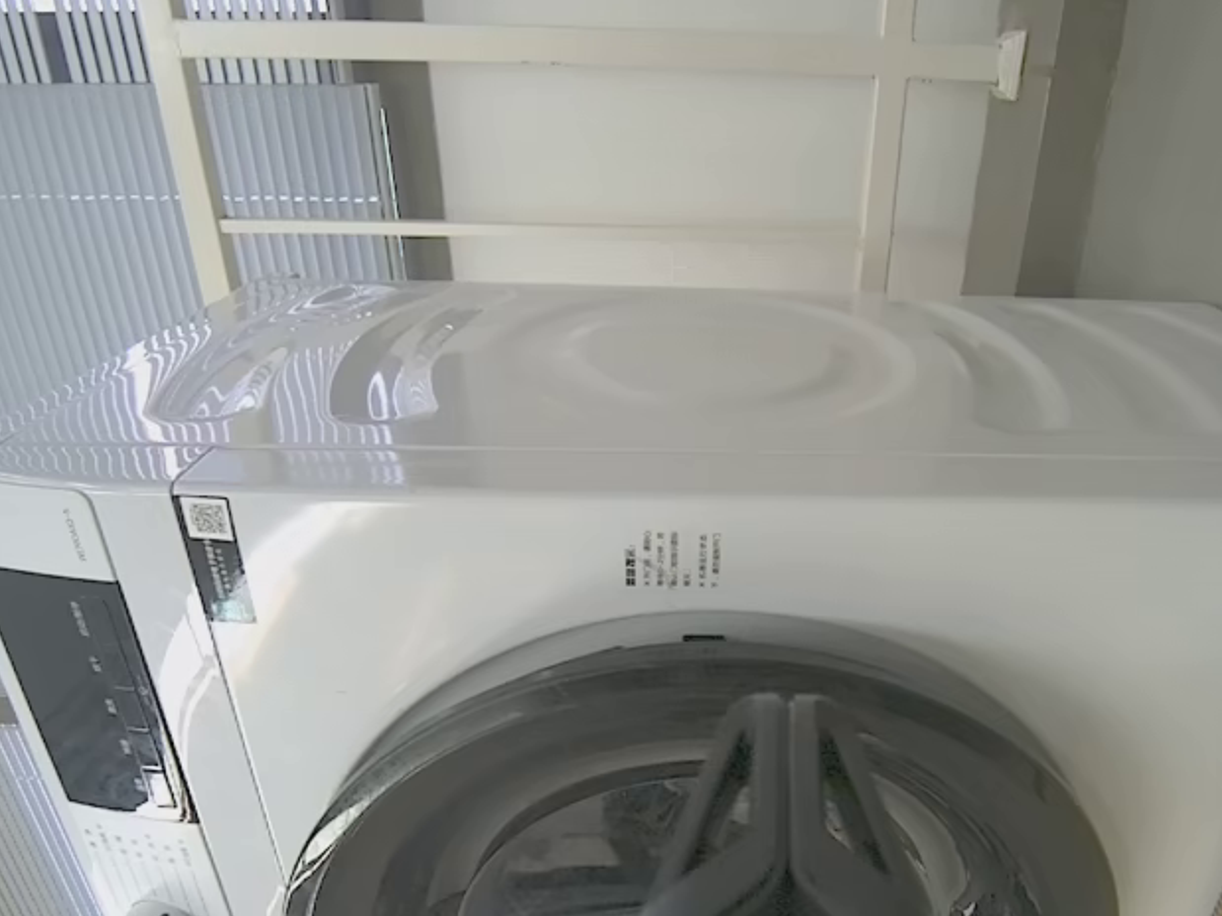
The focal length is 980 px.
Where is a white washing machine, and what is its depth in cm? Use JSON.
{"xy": [403, 545], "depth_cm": 42.3}
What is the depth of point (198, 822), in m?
0.500
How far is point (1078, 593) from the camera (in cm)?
47.4
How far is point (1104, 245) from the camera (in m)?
1.099
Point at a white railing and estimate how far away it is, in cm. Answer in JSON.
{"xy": [885, 58], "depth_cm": 110.8}
